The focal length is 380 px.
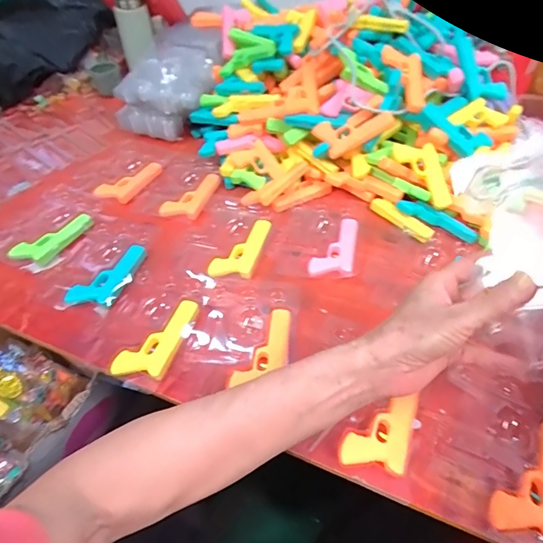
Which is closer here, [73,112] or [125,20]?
[125,20]

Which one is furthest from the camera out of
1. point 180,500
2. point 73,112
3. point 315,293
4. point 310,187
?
point 73,112

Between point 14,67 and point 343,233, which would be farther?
point 14,67

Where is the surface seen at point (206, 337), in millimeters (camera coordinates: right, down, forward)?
(-81, 82, 469)

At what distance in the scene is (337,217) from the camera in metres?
0.60

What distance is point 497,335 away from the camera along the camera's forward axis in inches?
12.13

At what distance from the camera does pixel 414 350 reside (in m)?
0.27

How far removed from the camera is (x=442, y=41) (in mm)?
638

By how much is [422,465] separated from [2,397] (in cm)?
77.6

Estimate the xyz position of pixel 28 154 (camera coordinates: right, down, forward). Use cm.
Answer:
(-52.9, -25.5, 81.9)

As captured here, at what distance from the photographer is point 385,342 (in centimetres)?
27.1

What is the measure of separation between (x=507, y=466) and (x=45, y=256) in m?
0.65

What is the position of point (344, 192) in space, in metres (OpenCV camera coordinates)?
(0.127, -0.137, 0.655)

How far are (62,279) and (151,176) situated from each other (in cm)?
25.5

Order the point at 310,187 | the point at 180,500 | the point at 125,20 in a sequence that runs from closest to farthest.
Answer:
1. the point at 180,500
2. the point at 310,187
3. the point at 125,20

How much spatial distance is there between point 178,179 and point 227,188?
0.318 ft

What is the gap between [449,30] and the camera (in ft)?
2.29

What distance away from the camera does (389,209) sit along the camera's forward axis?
1.958ft

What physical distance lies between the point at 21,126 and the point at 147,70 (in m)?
0.36

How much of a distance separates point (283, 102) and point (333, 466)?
22.45 inches

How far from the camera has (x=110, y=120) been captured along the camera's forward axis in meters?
0.90

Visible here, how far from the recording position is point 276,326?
1.539 feet

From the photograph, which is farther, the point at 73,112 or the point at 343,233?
the point at 73,112
